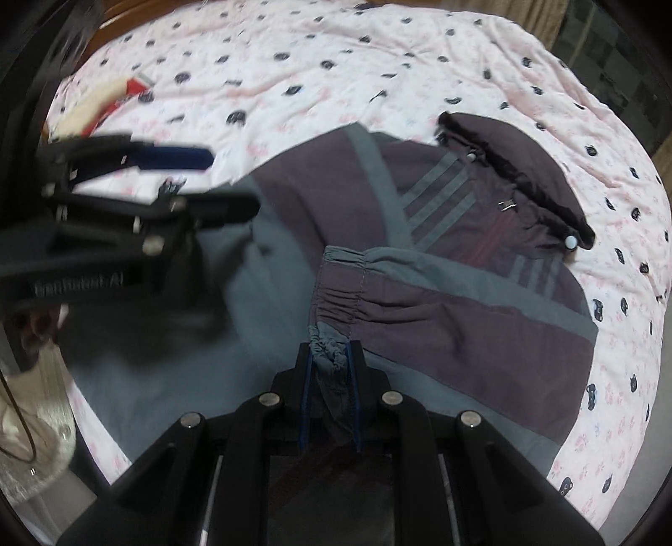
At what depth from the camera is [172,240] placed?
2.90 inches

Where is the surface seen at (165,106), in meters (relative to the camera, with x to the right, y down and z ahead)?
(-0.258, -0.278, 0.275)

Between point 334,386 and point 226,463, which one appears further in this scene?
point 334,386

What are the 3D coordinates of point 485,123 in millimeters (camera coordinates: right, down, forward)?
(201, -204, 239)

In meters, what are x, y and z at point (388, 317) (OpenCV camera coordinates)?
(0.030, 0.017, 0.128)

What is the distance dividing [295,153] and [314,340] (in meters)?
0.15

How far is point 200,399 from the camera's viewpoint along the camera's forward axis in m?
0.12

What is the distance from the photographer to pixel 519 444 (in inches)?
4.01

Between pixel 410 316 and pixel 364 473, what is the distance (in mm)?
93

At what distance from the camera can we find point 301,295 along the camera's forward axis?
146 mm

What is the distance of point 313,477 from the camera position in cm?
11.2

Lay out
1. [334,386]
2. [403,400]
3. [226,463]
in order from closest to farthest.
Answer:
[226,463], [403,400], [334,386]

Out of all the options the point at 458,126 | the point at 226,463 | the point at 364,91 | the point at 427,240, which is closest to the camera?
the point at 226,463

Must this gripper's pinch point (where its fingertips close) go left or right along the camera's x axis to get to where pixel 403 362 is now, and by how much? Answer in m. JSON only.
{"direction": "right", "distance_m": 0.037}

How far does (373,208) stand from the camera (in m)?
0.18

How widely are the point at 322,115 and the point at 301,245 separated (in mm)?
213

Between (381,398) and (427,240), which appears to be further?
(427,240)

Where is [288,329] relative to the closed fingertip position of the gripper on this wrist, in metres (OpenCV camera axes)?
(-0.023, -0.012, 0.007)

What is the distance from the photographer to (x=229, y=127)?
251 millimetres

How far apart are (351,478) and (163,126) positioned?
426mm

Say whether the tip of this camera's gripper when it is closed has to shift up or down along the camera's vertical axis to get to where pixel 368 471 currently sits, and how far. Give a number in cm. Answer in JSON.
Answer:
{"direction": "down", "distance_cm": 7.0}

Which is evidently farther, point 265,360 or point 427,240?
point 427,240

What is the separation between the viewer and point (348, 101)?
289 millimetres

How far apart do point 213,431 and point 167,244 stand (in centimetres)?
6.0

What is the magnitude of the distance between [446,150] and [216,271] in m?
0.21

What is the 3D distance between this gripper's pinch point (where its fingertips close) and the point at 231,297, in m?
0.06

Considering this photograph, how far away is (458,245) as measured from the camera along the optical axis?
0.613 feet
